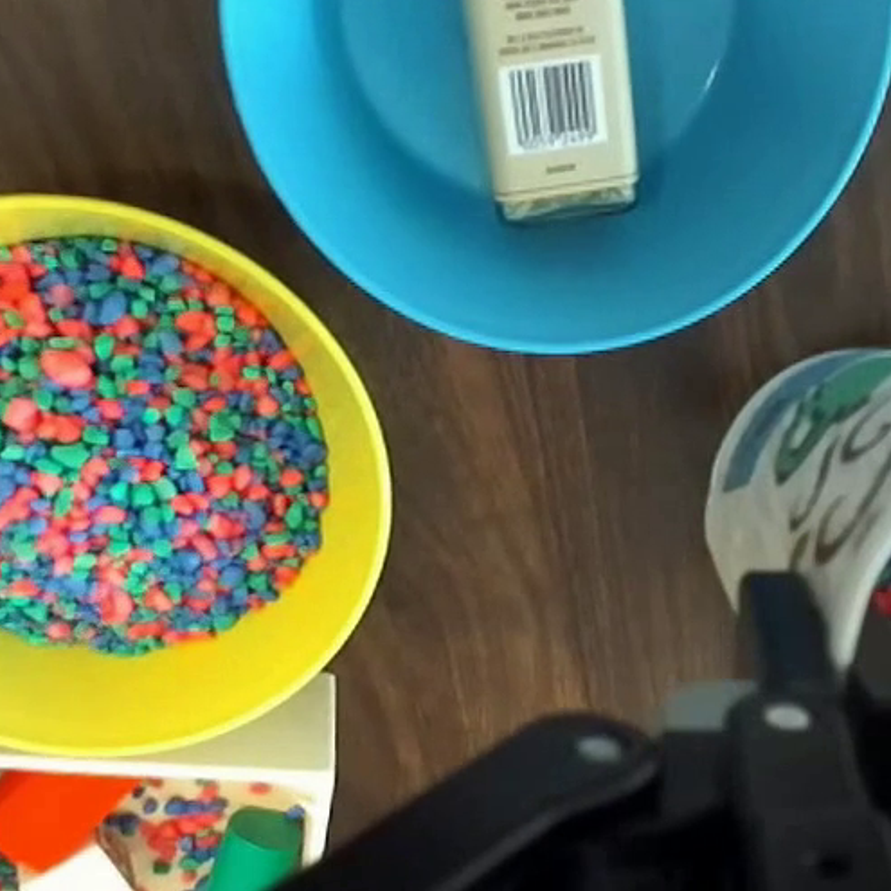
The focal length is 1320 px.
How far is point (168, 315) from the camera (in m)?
0.396
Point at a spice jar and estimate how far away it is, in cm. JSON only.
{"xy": [553, 76], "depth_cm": 36.0}
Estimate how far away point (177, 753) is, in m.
0.427
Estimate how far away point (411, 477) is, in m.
0.462
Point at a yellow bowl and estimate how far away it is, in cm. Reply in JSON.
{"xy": [33, 697], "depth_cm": 42.0}
